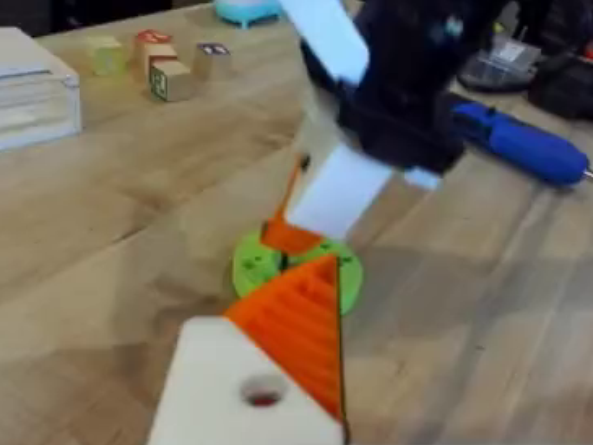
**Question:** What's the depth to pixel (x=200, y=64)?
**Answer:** 66 centimeters

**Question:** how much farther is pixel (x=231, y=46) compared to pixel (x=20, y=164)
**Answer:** 28 centimeters

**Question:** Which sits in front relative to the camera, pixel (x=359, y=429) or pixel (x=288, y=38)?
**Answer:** Pixel (x=359, y=429)

